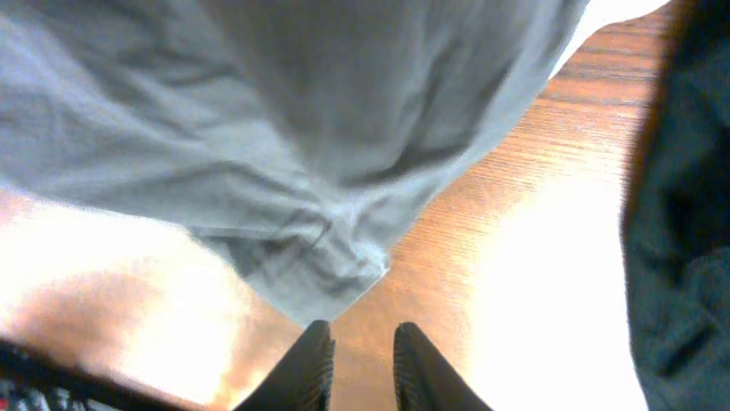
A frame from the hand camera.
Which way must you shift to be aligned with the grey cloth @ [267, 121]: left or right?
Answer: left
